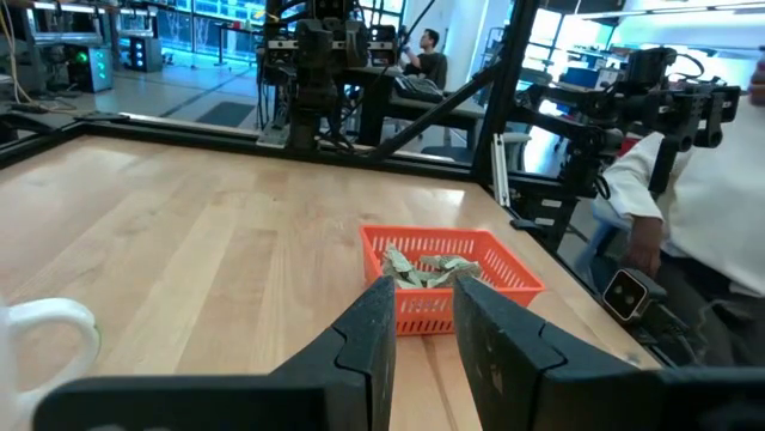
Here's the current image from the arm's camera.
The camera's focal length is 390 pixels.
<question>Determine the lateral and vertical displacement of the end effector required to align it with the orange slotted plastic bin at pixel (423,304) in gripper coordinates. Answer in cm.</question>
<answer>right: 2.0 centimetres, down: 11.8 centimetres</answer>
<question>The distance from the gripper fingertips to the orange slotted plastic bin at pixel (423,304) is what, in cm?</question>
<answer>21.4 centimetres</answer>
